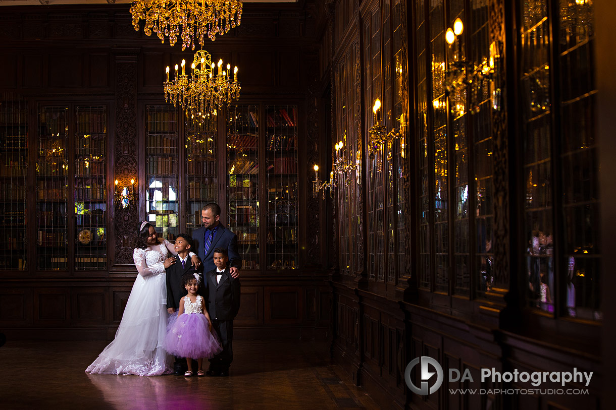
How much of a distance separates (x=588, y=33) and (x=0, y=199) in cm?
1095

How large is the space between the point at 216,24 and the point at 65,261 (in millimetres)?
5739

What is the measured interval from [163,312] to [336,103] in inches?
156

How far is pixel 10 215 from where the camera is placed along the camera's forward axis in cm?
1141

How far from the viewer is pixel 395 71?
5945mm

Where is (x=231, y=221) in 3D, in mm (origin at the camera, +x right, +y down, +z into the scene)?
(-1361, 296, 11320)

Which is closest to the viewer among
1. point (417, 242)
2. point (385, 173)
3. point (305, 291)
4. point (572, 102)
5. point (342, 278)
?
point (572, 102)

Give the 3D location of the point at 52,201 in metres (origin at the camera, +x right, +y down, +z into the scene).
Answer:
(-4.58, -0.06, 11.41)

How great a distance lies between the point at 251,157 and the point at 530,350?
8945mm

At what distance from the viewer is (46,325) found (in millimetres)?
11195

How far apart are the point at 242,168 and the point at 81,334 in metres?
4.05

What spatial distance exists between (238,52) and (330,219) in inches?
136

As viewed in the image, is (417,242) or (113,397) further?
(113,397)

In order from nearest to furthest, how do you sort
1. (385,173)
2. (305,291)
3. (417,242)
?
(417,242), (385,173), (305,291)

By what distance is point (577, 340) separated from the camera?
8.89ft

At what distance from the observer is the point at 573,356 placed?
2504 millimetres

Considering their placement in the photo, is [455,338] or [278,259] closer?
[455,338]

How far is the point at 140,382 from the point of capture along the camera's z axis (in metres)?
7.22

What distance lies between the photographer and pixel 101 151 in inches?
451

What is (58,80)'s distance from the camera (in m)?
11.5

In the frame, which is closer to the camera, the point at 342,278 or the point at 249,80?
the point at 342,278

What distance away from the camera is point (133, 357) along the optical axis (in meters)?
7.77

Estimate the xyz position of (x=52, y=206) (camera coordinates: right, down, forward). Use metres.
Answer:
(-4.58, 0.03, 11.42)
